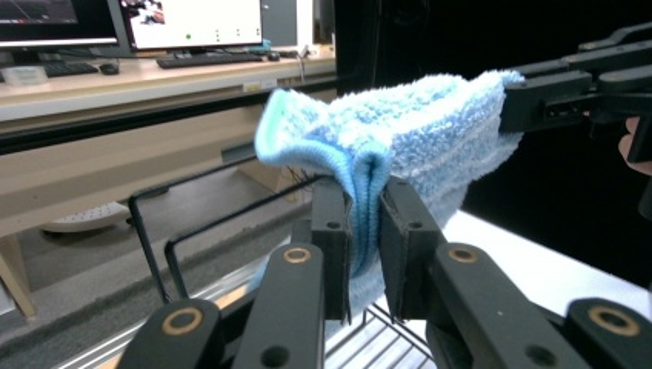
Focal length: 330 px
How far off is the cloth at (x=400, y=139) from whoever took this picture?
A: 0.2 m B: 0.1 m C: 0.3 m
B
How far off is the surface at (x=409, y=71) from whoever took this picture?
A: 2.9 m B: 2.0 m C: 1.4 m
C
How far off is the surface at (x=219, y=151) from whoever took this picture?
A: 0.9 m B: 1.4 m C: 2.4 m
B
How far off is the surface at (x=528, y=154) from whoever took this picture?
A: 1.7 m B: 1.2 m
B
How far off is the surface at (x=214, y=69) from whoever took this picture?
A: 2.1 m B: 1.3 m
B
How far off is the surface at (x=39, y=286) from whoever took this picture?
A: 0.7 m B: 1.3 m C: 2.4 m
B
